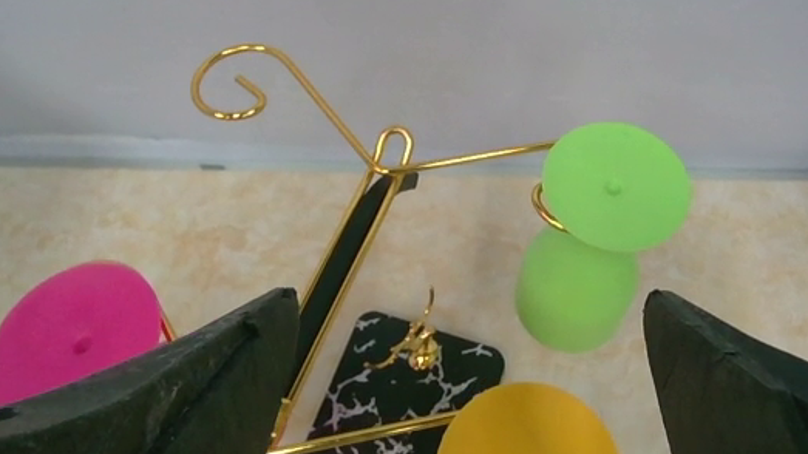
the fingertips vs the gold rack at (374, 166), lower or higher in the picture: lower
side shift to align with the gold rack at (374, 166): 5.4 centimetres left
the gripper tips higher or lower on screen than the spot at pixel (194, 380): higher
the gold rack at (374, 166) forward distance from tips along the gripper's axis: 14.3 centimetres
